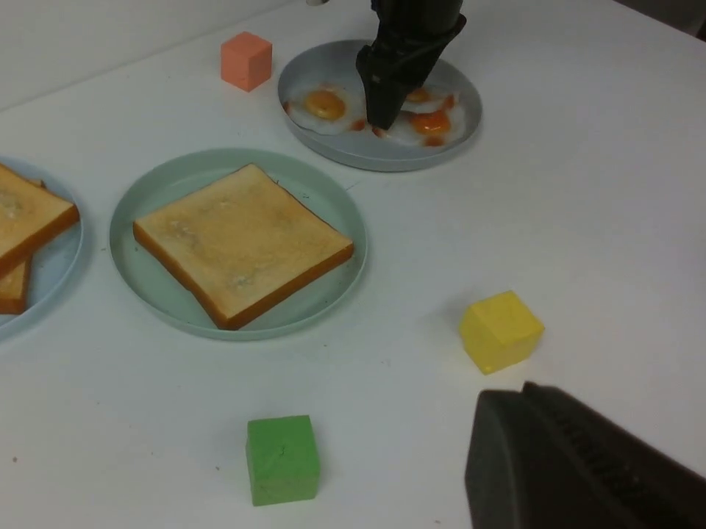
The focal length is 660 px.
The green cube at (x=282, y=459) has a width of 1.5 inches.
Edge to edge, the yellow cube at (x=499, y=330) spans 1.9 inches.
The distance of the green cube at (x=282, y=459) from the yellow cube at (x=499, y=330) is about 6.4 inches.
